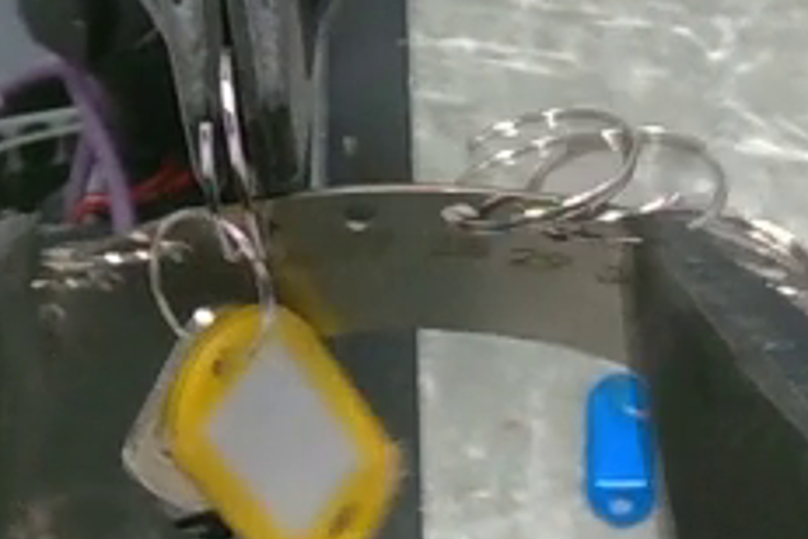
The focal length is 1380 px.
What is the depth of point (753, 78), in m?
0.513
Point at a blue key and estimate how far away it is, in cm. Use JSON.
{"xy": [624, 502], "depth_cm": 40.4}
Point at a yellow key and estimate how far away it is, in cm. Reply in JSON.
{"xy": [267, 421], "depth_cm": 15.6}
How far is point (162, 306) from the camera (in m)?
0.156
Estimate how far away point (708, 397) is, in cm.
11.2
